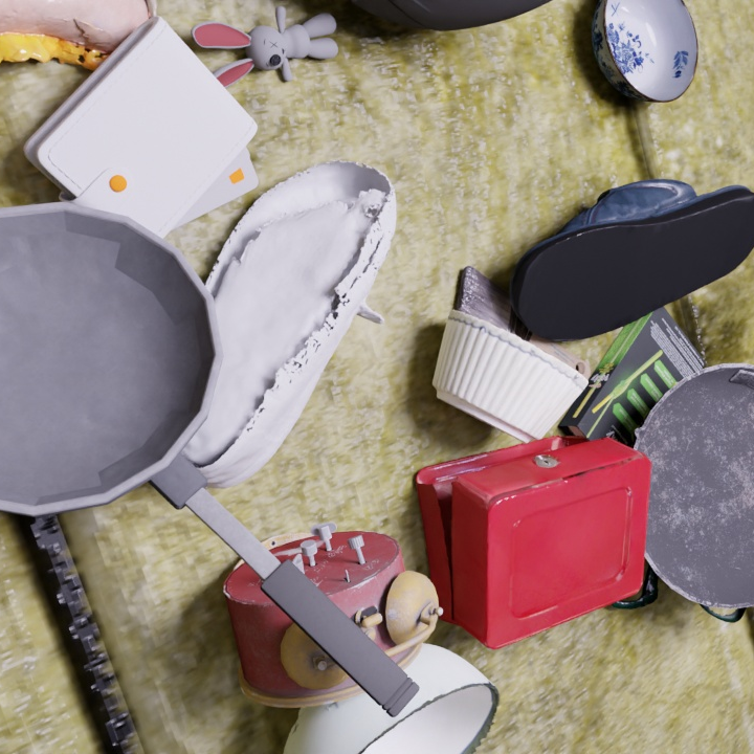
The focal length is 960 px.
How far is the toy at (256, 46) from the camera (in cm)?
64.5
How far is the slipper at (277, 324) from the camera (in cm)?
62.7
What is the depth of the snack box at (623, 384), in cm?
84.6
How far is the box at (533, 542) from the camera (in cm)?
72.8
